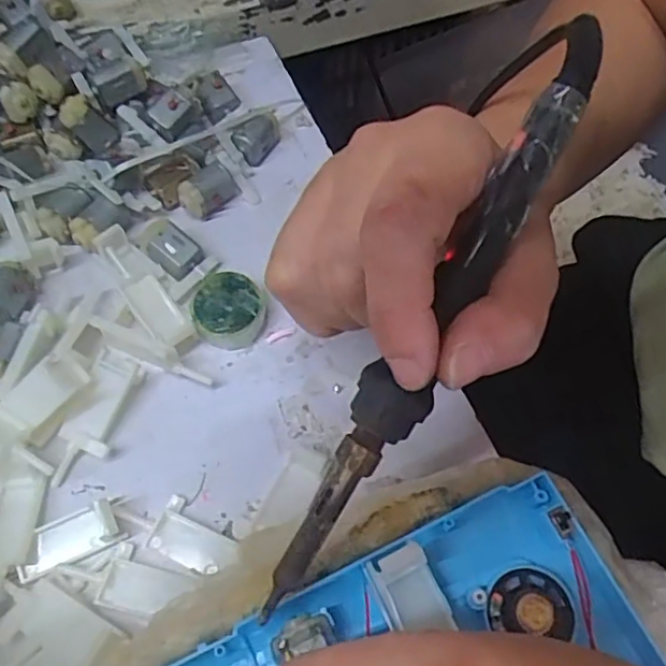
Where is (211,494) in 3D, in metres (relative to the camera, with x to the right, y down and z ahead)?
(-0.051, 0.067, 0.265)

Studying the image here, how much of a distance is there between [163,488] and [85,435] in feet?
0.129

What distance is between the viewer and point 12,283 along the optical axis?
11.29 inches

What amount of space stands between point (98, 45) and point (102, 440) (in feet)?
0.742

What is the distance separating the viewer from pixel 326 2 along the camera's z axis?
40.5 centimetres

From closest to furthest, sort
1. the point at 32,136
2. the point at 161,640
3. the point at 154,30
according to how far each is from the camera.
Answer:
the point at 161,640, the point at 32,136, the point at 154,30

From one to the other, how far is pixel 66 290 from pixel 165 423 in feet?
0.284

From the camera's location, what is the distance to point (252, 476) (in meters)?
0.269

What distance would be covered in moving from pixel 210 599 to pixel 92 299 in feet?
0.508

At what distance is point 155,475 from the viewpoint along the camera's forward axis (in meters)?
0.267

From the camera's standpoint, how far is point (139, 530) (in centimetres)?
25.5

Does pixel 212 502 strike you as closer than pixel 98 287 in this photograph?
Yes

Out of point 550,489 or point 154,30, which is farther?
point 154,30

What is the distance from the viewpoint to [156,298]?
0.295 meters

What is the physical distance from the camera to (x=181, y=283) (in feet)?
0.988

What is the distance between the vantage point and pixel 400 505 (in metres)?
0.224

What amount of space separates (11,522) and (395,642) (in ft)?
0.583

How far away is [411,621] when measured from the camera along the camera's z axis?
0.684ft

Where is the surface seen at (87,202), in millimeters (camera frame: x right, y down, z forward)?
(-120, -64, 309)

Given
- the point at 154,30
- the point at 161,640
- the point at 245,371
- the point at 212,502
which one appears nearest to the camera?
the point at 161,640

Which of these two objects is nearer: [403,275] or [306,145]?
[403,275]

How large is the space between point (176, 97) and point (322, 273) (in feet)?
0.638

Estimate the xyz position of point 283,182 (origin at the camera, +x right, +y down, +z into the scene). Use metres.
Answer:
(-0.027, -0.081, 0.341)
